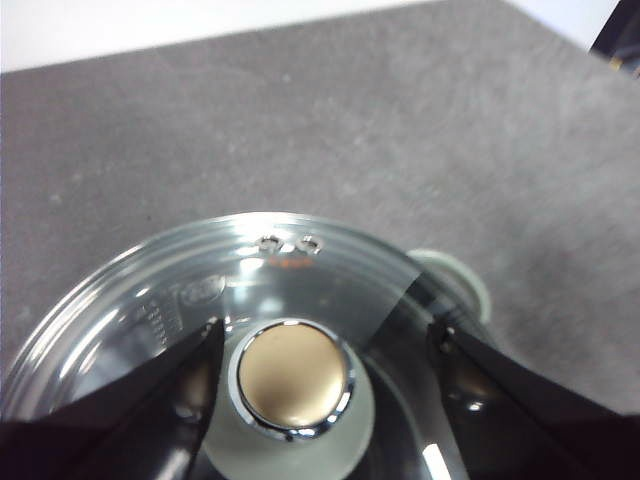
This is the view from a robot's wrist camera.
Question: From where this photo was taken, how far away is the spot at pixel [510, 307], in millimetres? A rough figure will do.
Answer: It's roughly 437 millimeters from the lens.

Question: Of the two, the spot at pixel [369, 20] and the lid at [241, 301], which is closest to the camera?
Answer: The nearer one is the lid at [241, 301].

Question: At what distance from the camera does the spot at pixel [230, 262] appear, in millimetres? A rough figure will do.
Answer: The spot at pixel [230, 262] sits about 275 millimeters away.

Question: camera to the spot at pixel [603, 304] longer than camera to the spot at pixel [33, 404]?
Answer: yep

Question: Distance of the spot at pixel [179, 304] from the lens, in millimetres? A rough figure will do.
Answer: About 268 millimeters.

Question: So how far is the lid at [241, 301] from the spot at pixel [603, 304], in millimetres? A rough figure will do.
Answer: That's roughly 372 millimeters.

